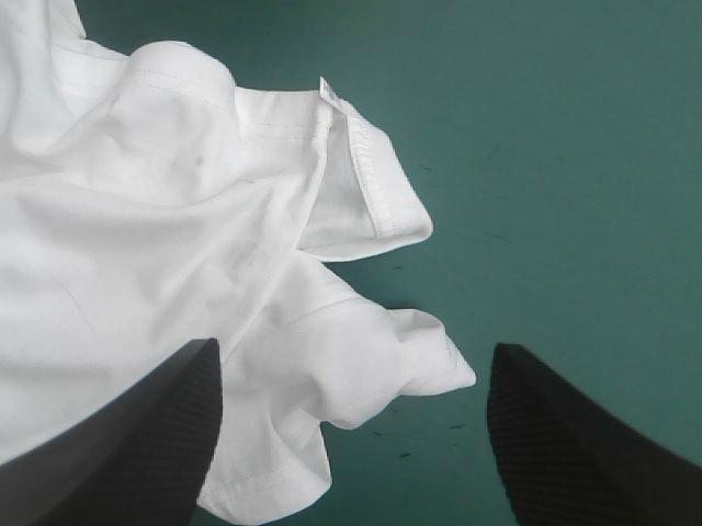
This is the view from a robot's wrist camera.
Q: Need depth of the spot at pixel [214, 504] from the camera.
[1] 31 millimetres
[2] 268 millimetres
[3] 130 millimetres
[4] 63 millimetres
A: 2
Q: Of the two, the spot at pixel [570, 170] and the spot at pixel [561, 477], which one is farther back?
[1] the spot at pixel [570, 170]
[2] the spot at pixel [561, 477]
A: 1
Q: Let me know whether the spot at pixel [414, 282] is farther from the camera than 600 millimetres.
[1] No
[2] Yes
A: 1
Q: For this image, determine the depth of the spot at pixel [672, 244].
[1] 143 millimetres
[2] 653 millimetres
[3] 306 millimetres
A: 3
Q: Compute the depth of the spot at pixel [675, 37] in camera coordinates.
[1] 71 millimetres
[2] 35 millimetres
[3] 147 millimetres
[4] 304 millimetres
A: 4
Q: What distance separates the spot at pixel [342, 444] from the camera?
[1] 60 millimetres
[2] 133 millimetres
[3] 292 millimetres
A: 3
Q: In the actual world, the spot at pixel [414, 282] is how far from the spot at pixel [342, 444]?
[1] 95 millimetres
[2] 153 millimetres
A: 1
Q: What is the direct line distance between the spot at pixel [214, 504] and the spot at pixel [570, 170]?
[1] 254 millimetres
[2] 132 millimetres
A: 1
